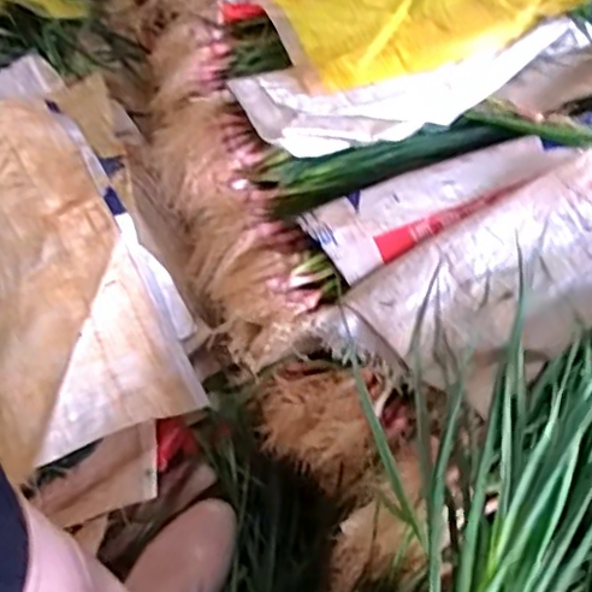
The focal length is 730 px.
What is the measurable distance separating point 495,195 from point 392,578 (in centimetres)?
40.2

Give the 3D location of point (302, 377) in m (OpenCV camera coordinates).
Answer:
(0.007, 0.084, 0.763)

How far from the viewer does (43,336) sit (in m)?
0.830

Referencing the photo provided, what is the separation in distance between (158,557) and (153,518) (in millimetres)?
48

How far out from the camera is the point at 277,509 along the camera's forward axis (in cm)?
78.1

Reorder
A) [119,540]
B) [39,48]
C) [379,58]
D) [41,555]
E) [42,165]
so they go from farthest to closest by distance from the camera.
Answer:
[39,48] → [42,165] → [379,58] → [119,540] → [41,555]

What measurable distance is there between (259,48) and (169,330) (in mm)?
407

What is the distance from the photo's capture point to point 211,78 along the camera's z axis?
3.288 feet

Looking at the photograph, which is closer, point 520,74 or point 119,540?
point 119,540

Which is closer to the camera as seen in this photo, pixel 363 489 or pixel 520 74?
pixel 363 489

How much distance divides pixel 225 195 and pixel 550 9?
1.592 feet

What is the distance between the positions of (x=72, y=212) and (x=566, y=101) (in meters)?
0.622

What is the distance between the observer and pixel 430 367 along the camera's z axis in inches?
27.12

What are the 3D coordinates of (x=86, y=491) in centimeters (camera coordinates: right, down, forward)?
(-22.2, 20.6, 79.9)

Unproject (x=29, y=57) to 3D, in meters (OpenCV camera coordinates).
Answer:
(-0.438, -0.393, 1.197)

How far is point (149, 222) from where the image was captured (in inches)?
39.54

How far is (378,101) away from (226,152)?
0.217 meters

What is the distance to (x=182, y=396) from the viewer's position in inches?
32.81

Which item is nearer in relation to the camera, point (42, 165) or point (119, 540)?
point (119, 540)

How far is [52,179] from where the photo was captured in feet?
3.165

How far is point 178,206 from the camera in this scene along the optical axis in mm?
969

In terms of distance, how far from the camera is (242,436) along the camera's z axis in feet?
2.735

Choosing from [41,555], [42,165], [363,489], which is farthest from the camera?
[42,165]
